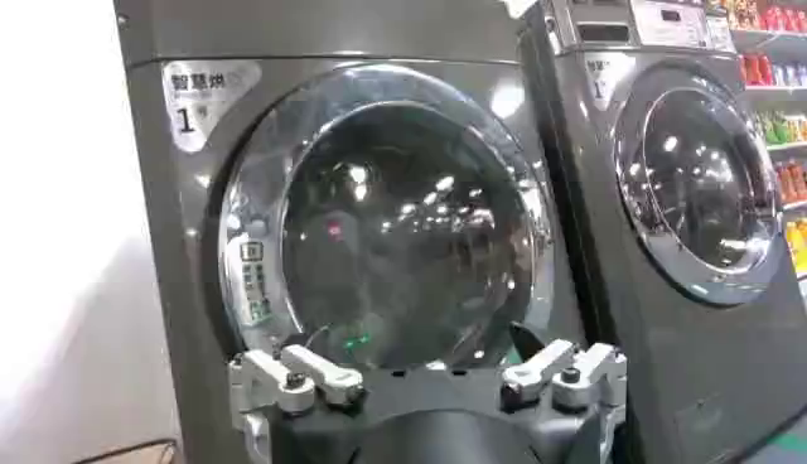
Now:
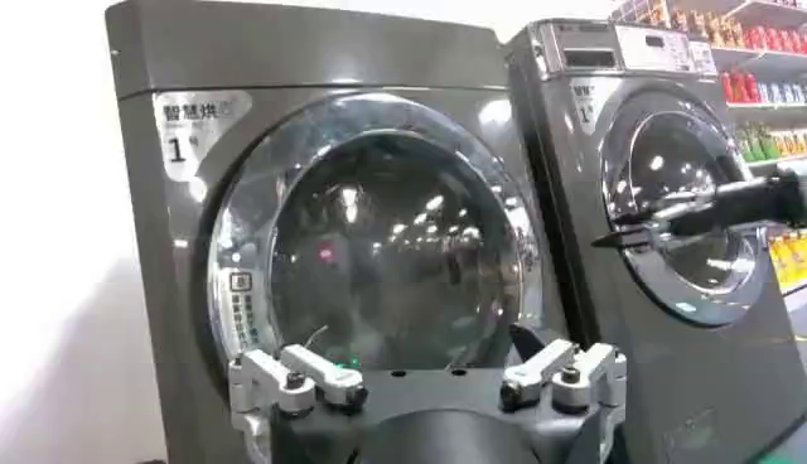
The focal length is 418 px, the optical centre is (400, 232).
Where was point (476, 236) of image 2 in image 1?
[486, 217]
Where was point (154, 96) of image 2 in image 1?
[162, 65]
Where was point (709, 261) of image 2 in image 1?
[723, 241]
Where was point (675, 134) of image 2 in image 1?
[690, 113]
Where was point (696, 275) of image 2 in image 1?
[710, 255]
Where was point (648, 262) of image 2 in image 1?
[662, 243]
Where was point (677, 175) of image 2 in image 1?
[692, 156]
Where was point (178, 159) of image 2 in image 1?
[187, 129]
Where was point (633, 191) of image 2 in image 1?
[647, 171]
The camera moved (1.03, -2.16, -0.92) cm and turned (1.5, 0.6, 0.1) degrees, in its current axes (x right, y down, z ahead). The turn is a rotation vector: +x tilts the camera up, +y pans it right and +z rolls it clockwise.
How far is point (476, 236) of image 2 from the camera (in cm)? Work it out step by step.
Match in image 1: (486, 217)
Lens distortion: small
With the camera's turn undone = (486, 217) rotated by (-1.5, -0.6, -0.1) degrees = (481, 228)
Disparity in y = 228 - 236 = -8 px, too small to triangulate
Depth: about 67.6 cm
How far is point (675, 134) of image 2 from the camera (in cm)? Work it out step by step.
Match in image 1: (690, 113)
Lens distortion: small
With the camera's turn undone = (690, 113) rotated by (-1.5, -0.6, -0.1) degrees = (681, 125)
Disparity in y = 125 - 134 = -9 px, too small to triangulate
Depth: about 98.5 cm
